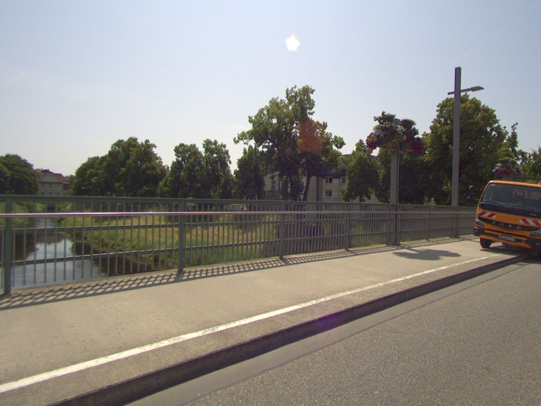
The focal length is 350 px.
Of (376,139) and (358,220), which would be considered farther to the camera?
(376,139)

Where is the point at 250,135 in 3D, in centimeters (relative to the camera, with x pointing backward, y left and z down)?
(-5105, 286, -948)

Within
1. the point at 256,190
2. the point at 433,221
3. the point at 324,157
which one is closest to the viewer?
the point at 433,221

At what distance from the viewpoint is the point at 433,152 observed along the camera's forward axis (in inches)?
1663

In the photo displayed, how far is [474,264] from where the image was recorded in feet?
25.3

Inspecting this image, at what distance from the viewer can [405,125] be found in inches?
449

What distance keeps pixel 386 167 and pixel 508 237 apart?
3990cm

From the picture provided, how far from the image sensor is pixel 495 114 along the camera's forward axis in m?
38.0

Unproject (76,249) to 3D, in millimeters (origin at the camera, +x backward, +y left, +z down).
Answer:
(-5393, 2867, 657)

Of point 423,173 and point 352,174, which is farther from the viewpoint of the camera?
point 352,174

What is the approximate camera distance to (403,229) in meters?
11.7

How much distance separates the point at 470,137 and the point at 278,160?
82.7ft

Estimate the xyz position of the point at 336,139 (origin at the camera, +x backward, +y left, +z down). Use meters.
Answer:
(-48.22, -9.13, -8.48)

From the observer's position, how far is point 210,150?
76172mm

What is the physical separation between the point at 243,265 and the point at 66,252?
2924 centimetres

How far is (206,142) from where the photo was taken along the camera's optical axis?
75787mm

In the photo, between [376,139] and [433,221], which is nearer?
[376,139]

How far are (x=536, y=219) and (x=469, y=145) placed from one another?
38.0 m

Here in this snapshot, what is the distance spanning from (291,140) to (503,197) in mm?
38878

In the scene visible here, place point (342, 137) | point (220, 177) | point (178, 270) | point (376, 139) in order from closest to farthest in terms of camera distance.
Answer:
point (376, 139), point (178, 270), point (342, 137), point (220, 177)

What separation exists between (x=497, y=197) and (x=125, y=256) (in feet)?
37.9

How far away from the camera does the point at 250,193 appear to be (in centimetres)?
6474

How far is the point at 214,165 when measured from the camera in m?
76.2
